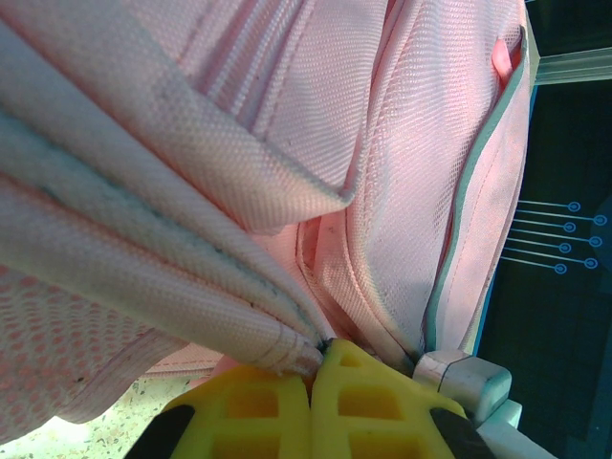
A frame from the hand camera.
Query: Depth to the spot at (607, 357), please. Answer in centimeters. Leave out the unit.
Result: 57
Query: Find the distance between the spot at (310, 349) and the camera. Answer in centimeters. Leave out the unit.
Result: 8
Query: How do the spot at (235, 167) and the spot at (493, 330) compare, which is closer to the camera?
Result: spot at (235, 167)
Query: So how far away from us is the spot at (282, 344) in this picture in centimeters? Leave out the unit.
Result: 7
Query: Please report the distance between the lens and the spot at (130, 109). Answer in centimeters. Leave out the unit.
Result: 6
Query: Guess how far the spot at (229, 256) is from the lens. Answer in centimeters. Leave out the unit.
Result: 7
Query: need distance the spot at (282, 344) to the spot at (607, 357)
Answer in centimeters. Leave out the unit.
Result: 71
